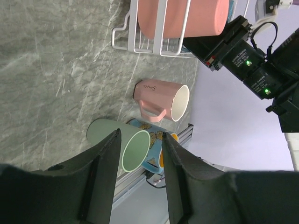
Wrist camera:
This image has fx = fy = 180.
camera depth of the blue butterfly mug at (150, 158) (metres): 0.40
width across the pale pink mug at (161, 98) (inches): 5
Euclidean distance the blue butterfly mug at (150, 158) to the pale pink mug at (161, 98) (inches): 5
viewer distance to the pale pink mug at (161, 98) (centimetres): 38
